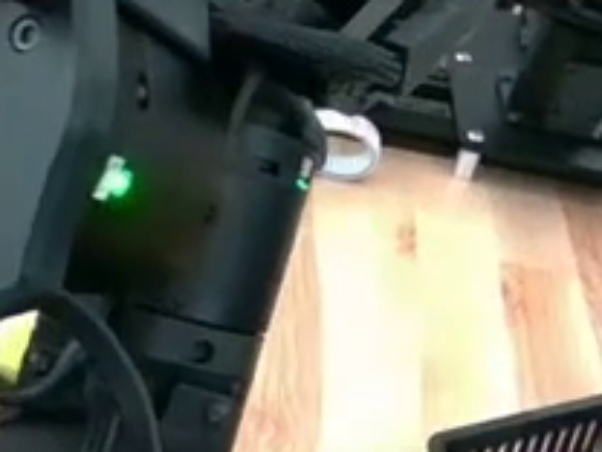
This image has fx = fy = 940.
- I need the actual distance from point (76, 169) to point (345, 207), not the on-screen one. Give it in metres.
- 0.41m
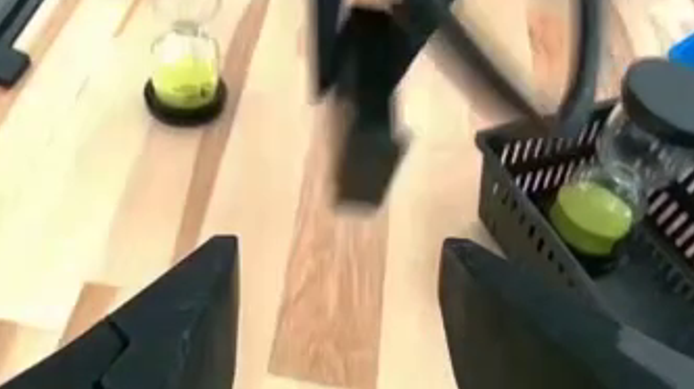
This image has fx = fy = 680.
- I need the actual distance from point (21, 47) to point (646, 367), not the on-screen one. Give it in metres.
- 0.40m
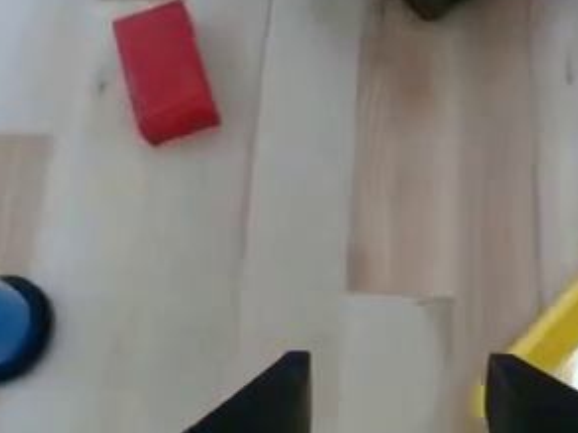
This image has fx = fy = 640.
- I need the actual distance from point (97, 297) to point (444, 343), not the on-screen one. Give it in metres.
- 0.15m
